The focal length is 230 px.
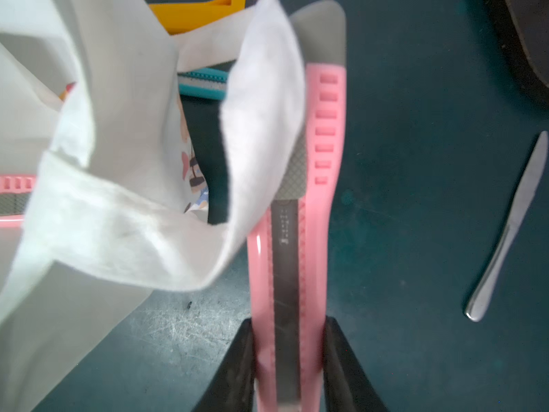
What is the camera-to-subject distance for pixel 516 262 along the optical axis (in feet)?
0.73

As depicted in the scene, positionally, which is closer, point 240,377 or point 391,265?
point 240,377

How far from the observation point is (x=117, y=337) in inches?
9.36

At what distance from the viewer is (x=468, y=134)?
0.23 metres

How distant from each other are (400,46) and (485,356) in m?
0.30

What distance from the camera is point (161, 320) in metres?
0.24

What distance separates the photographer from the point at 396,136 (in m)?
0.23

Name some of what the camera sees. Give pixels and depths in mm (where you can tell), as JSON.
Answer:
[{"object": "pink art knife", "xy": [286, 250]}, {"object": "table knife", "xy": [509, 228], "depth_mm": 224}, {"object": "strap", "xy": [126, 228], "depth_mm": 58}]

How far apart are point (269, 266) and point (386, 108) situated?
223mm

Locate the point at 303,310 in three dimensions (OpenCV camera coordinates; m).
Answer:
(0.010, 0.034, 0.081)

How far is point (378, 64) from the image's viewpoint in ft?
0.77

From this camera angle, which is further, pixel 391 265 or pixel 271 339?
pixel 391 265

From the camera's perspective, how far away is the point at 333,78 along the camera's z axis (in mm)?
69

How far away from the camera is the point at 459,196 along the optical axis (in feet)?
0.74

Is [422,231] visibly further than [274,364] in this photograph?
Yes

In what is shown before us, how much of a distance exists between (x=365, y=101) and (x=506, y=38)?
15.1 centimetres

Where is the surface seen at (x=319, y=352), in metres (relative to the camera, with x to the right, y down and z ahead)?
(0.016, 0.049, 0.084)
